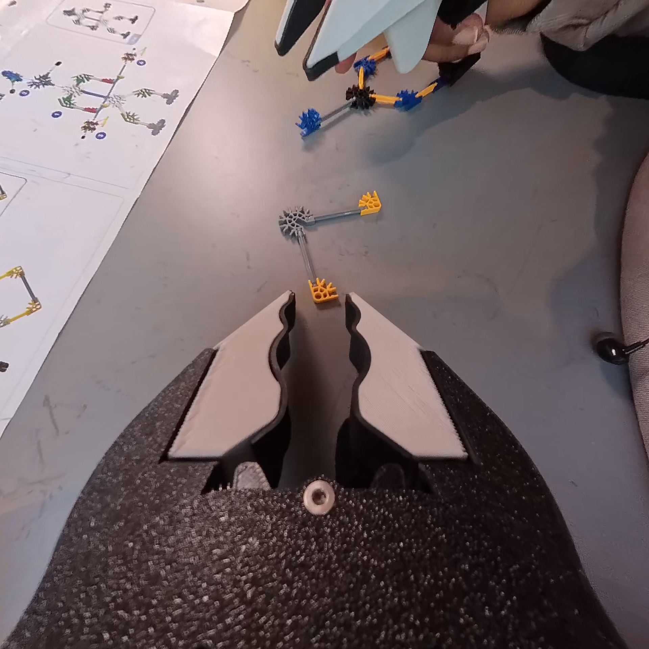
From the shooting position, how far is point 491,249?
0.18 metres

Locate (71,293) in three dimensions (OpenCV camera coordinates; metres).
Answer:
(-0.143, -0.017, 0.154)

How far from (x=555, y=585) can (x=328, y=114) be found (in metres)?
0.26

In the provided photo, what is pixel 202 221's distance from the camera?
0.17m

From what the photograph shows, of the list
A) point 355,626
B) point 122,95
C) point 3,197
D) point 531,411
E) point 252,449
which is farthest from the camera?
point 122,95

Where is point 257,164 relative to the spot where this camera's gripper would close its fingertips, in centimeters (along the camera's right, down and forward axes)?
(-4.6, -9.6, 3.5)

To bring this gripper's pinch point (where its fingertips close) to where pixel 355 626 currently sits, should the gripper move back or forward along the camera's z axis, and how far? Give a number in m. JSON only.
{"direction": "back", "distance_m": 0.115}

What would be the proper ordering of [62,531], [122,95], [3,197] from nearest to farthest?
[62,531]
[3,197]
[122,95]

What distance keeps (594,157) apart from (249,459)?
0.30m

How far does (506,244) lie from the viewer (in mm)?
178

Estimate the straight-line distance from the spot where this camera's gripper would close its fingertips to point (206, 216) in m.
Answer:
0.10

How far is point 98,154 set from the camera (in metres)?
0.18

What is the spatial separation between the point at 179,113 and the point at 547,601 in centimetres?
28.6

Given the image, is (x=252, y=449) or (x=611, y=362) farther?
(x=611, y=362)

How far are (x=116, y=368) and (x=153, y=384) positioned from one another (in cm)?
2.2

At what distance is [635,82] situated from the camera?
0.715 ft

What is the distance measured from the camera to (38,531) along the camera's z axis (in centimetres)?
12.1

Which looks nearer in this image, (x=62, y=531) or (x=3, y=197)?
(x=62, y=531)

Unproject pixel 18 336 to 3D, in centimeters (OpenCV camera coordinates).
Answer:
(-16.3, 0.7, 14.5)

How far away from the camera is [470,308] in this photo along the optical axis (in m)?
0.16

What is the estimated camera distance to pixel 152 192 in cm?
17.7

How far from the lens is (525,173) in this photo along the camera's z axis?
19.7 centimetres

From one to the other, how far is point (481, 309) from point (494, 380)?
42 mm

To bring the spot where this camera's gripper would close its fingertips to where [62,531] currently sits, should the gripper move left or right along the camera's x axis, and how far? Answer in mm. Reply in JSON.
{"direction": "left", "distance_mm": 105}

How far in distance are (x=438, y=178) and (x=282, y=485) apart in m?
0.21

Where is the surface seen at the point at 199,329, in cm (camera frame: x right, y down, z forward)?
(-7.0, 0.3, 15.2)
